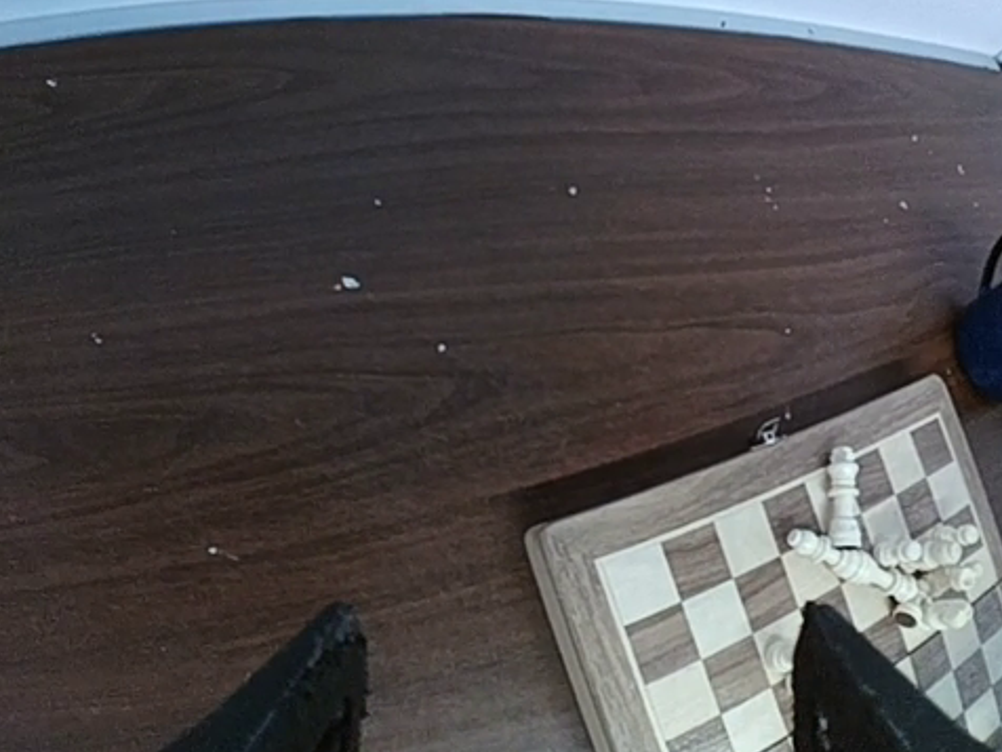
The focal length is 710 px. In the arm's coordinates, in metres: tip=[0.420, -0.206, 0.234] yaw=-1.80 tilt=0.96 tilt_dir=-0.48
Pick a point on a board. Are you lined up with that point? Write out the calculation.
Board: pixel (670, 584)
Going straight down, the gripper lands at: (404, 628)
Error right in the image ~ 0.116 m
Error up in the image ~ 0.024 m
Image right, in the arm's axes = (cos(yaw), sin(yaw)) = (cos(-1.80), sin(-1.80)) = (-0.227, -0.974)
Image up, in the arm's axes = (-sin(yaw), cos(yaw)) = (0.974, -0.227)
Move = error right * image right + error up * image up = 0.116 * (-0.227, -0.974) + 0.024 * (0.974, -0.227) = (-0.003, -0.118) m
Target = tip + move = (0.420, -0.206) + (-0.003, -0.118) = (0.417, -0.324) m
Distance to move = sqrt((-0.003)**2 + (-0.118)**2) = 0.118 m
Lined up (within 0.02 m)? 0.118 >= 0.02, so no
